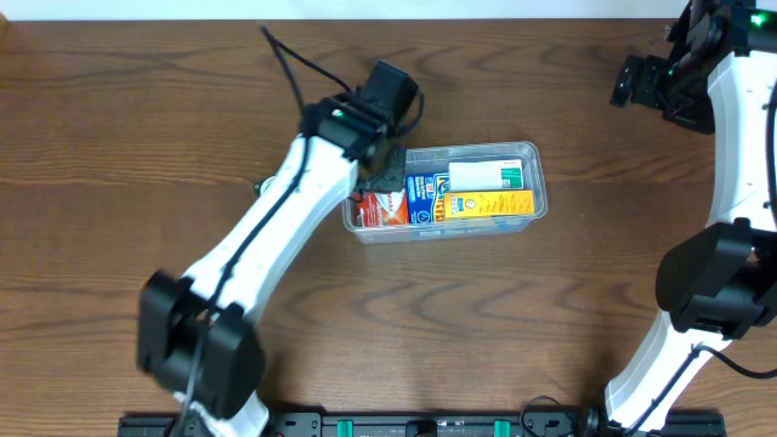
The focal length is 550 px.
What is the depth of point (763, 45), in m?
0.521
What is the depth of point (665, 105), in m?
0.705
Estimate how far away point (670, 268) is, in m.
0.542
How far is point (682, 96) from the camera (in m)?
0.664
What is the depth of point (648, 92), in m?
0.712
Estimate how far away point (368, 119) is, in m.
0.546
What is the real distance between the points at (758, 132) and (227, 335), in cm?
48.6
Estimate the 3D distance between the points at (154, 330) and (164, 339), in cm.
1.0
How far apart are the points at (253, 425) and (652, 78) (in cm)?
65.9
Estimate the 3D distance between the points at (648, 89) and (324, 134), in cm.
44.5
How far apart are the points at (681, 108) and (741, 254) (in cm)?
29.9
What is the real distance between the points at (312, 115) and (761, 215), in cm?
40.8
